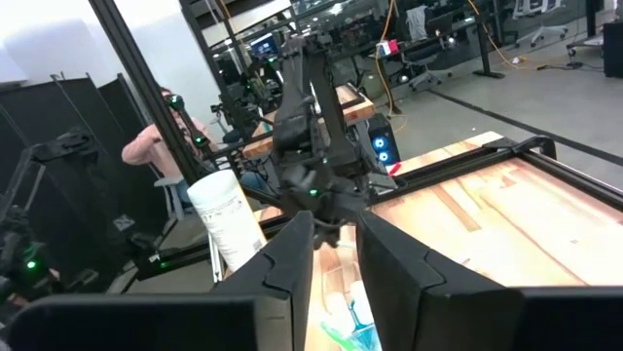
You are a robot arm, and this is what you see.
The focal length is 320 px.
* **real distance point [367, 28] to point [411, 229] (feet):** 13
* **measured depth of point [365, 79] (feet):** 15
